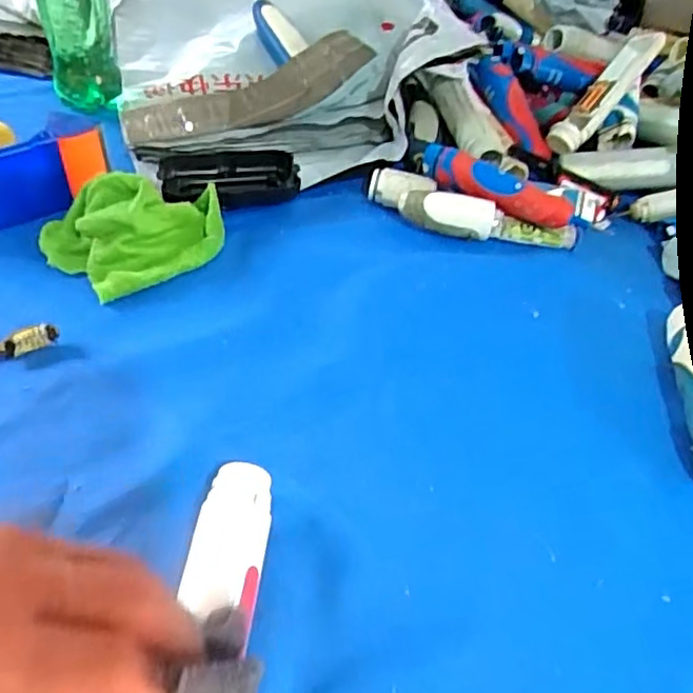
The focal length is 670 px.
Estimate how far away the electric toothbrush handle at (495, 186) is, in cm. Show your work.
Edge pixels: (417, 154), (571, 219)
True size ≈ 13.5 cm
Size in the image = √((571 - 417)² + (219 - 154)²) = 167 px
Depth = focal length · true size / size in the image = 670 · 13.5 / 167 = 54.2 cm
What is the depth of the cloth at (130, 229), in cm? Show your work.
Edge pixels: (45, 260), (217, 192)
True size ≈ 13.5 cm
Size in the image = √((217 - 45)² + (260 - 192)²) = 185 px
Depth = focal length · true size / size in the image = 670 · 13.5 / 185 = 48.9 cm
